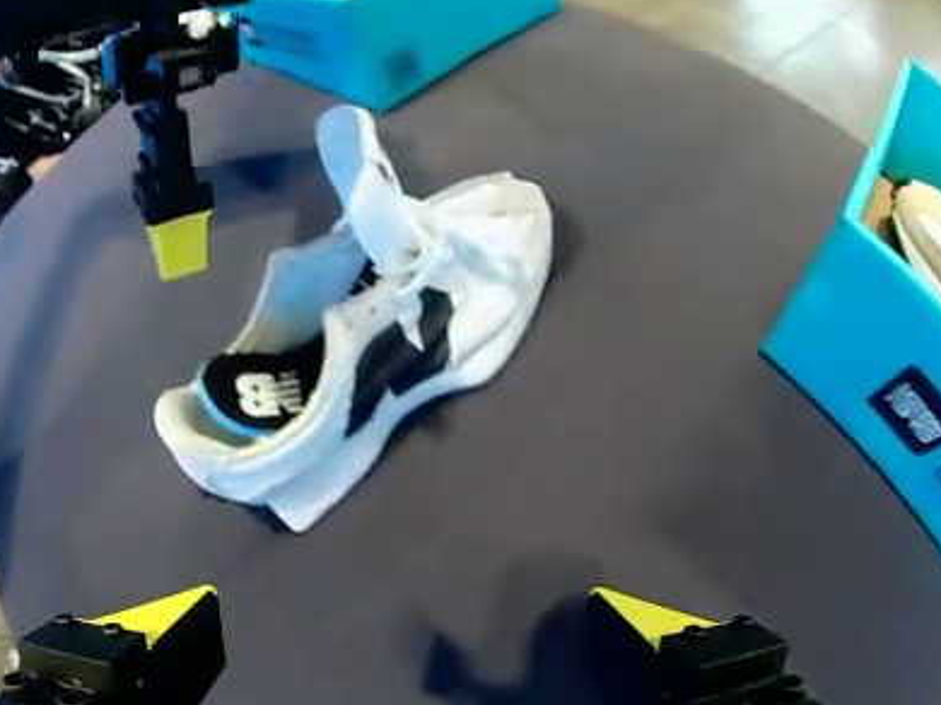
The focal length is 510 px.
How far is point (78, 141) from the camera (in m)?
0.68
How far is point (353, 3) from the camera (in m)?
0.34
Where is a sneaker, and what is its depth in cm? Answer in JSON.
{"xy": [384, 315], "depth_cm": 25.9}
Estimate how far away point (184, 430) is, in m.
0.24
